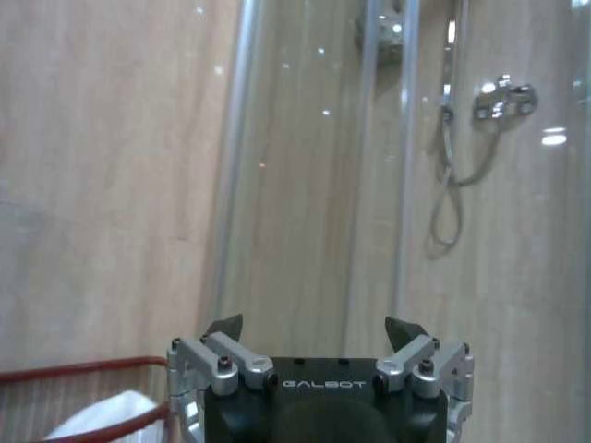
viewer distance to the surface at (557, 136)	110.3 cm
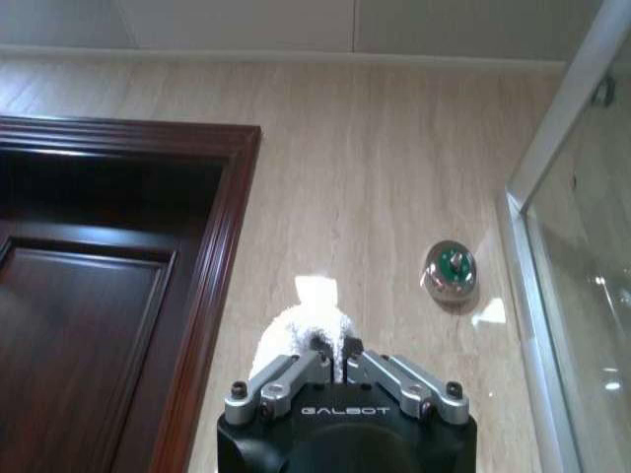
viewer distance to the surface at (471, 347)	50.2 cm
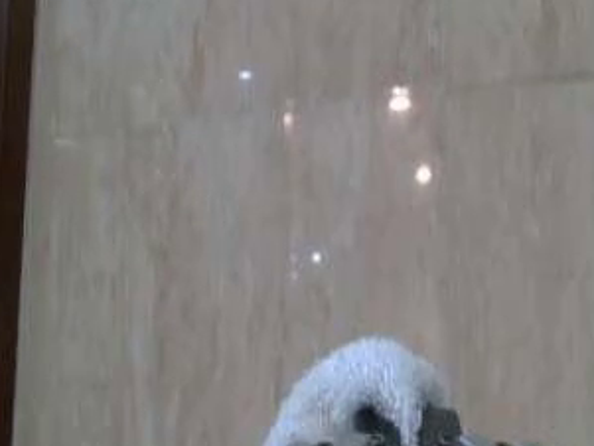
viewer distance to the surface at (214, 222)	34.6 cm
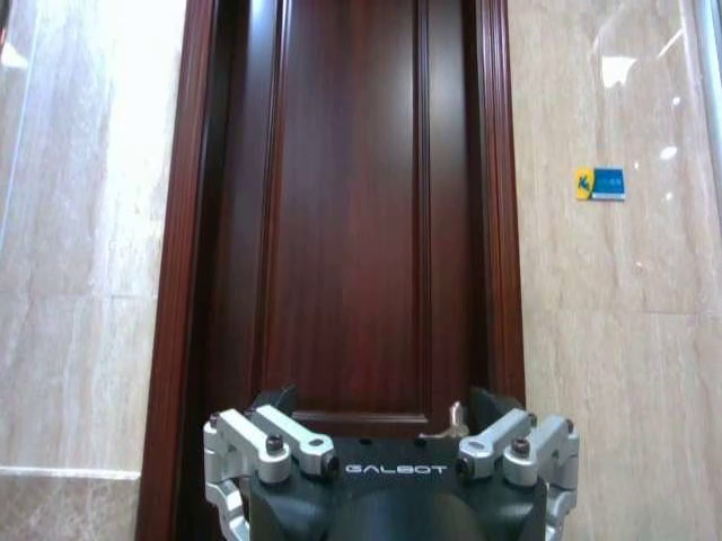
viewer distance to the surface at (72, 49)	96.3 cm
